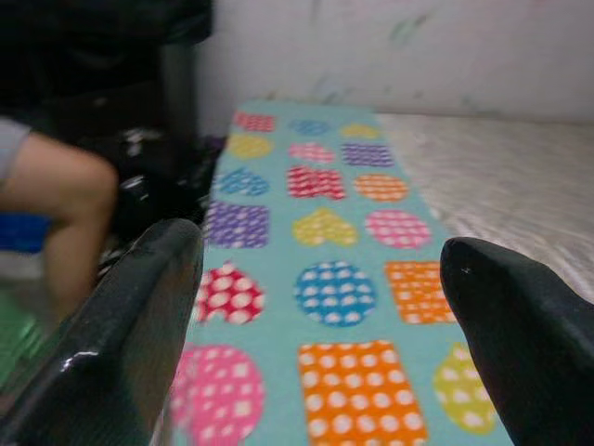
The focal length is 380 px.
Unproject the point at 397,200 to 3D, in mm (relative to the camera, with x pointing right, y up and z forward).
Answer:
(218, 50, 849)

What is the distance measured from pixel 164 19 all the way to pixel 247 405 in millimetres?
824

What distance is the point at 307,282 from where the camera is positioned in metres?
0.611

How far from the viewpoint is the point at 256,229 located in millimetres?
716

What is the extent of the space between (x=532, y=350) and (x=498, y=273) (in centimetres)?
1.6

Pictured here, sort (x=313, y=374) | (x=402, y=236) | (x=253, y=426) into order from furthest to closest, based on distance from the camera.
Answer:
(x=402, y=236) → (x=313, y=374) → (x=253, y=426)

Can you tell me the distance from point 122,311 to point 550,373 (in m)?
0.071

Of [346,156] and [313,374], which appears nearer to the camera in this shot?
[313,374]

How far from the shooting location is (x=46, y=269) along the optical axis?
80.3 cm

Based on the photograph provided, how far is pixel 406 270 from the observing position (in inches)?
25.72

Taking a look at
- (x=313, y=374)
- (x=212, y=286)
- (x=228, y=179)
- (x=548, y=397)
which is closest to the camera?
(x=548, y=397)

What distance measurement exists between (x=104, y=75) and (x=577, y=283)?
43.08 inches

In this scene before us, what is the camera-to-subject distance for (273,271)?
62.8 cm

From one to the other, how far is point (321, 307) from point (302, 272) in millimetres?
79

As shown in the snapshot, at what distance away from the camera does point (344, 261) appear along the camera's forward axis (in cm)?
66.1

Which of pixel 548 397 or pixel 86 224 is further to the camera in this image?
pixel 86 224

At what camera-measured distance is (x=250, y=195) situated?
2.658 feet

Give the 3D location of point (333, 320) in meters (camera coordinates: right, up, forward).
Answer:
(0.048, -0.143, 0.553)

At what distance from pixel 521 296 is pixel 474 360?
0.026 m

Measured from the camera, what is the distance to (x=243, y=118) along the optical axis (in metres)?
1.157

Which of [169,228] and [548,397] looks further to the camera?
[169,228]

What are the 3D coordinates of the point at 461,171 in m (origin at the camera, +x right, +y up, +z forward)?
(0.430, 0.136, 1.006)

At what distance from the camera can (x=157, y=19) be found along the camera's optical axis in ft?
2.769
